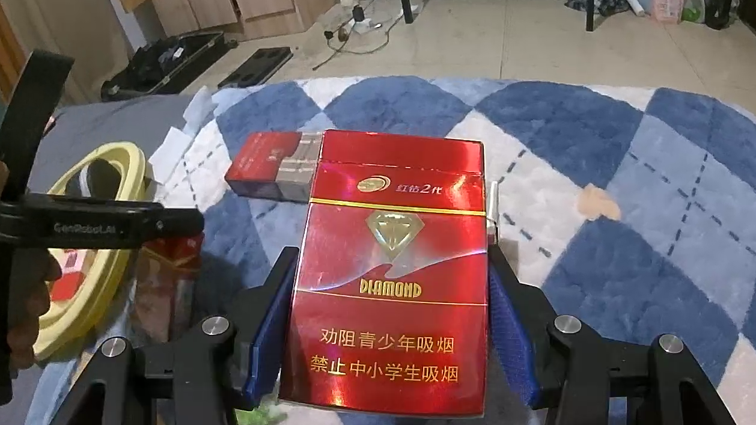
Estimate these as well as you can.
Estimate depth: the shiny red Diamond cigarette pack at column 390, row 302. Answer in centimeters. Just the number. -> 9.9
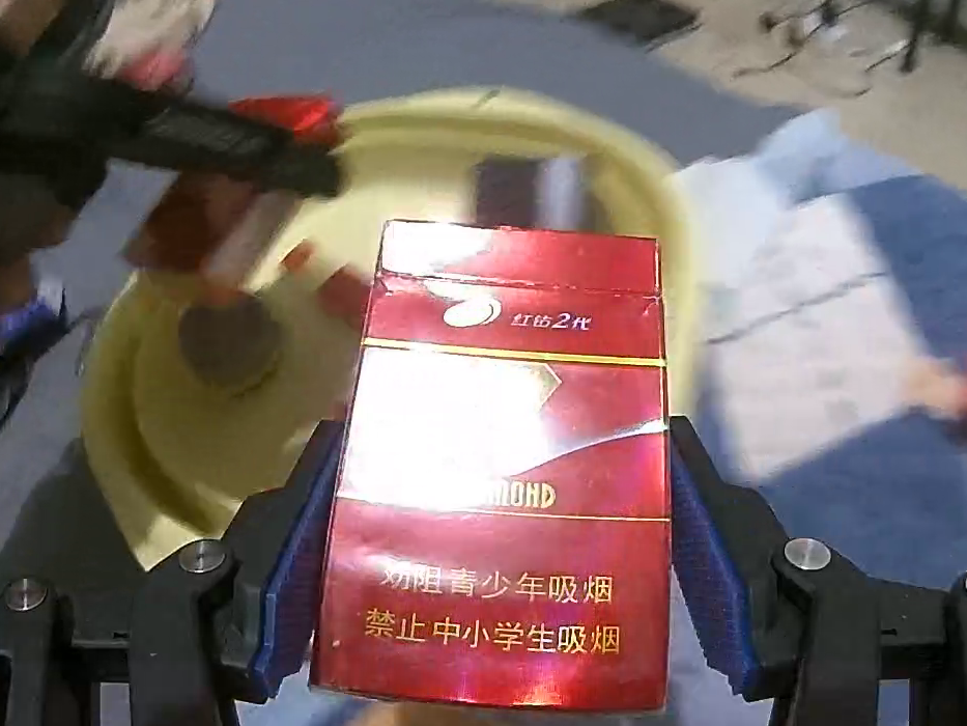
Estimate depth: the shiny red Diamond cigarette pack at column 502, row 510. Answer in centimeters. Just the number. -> 10.0
